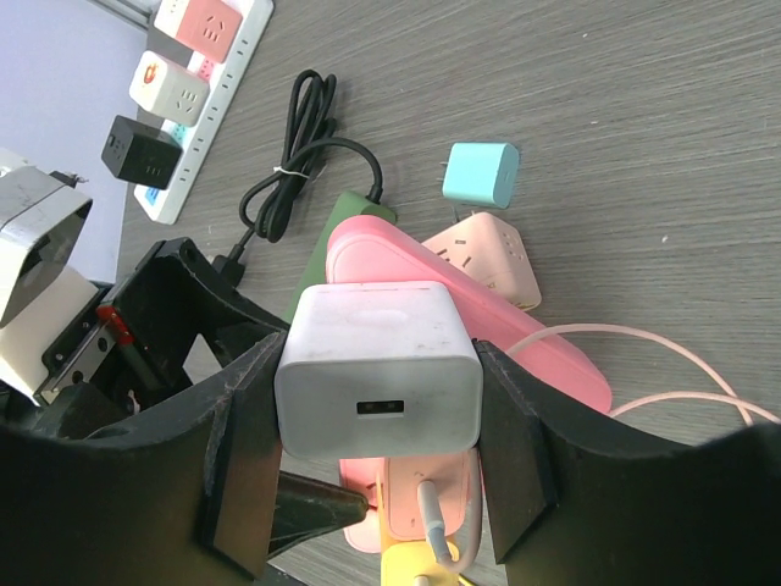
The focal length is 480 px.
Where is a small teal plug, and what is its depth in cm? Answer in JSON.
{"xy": [481, 173], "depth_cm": 32.5}
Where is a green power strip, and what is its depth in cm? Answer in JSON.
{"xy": [350, 204], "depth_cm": 37.2}
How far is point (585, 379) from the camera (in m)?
0.199
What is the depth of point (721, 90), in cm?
26.9
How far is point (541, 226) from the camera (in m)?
0.324
